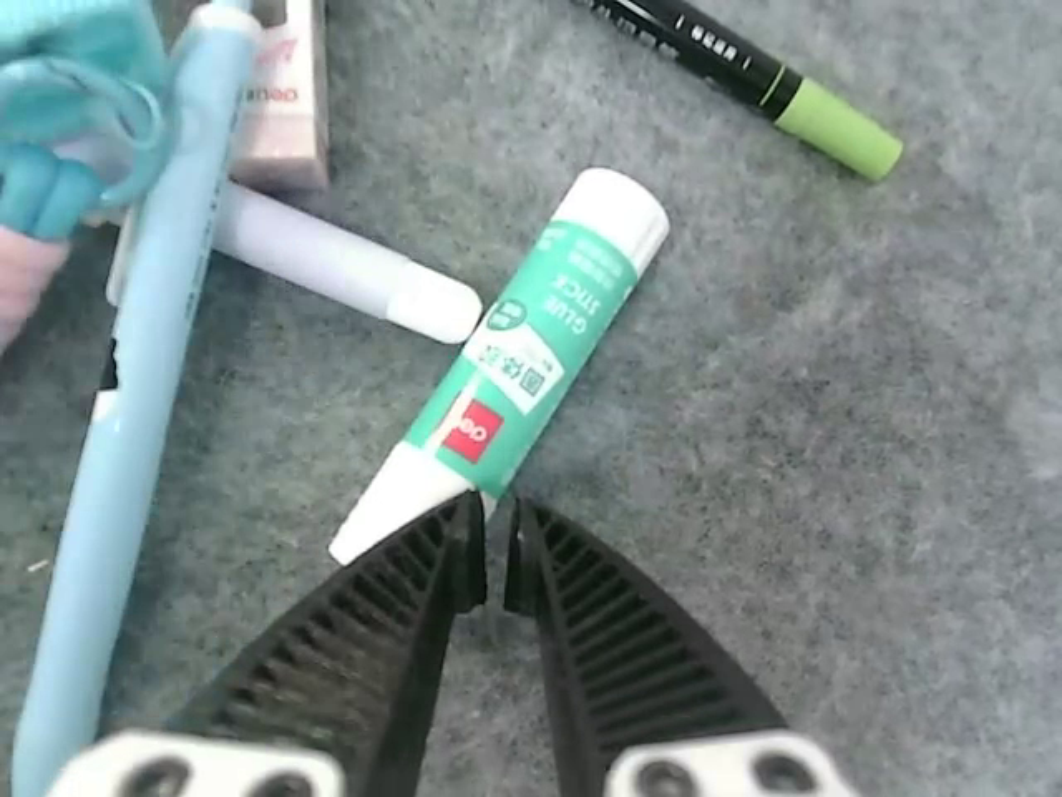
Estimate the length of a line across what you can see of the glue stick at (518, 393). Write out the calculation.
Actual size ≈ 1.9 cm
Opposite edges: (461, 354), (550, 415)
Size in the image = sqrt((550 - 461)^2 + (415 - 354)^2) = 108 px
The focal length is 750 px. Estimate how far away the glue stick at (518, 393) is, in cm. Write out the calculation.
Depth = focal length * actual size / size in the image = 750 * 1.9 / 108 = 13.2 cm
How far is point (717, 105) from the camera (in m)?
0.156
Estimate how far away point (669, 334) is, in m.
0.148
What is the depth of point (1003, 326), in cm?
15.9
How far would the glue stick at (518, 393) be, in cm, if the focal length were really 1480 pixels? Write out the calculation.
Depth = focal length * actual size / size in the image = 1480 * 1.9 / 108 = 26.0 cm
